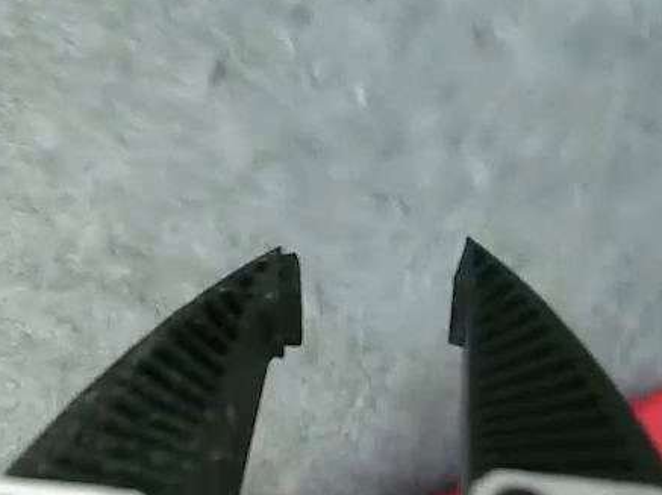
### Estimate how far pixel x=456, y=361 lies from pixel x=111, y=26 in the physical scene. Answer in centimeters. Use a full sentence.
The straight-line distance between pixel x=111, y=26 and pixel x=456, y=361 is 17.9 centimeters.

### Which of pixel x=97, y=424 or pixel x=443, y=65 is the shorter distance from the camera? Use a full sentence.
Looking at pixel x=97, y=424 and pixel x=443, y=65, what sits nearer the lens is pixel x=97, y=424.

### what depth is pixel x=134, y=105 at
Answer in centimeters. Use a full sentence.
The estimated depth of pixel x=134, y=105 from the camera is 23.5 centimeters.

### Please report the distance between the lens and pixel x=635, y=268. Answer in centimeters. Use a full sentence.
The z-distance from the camera to pixel x=635, y=268 is 26.5 centimeters.

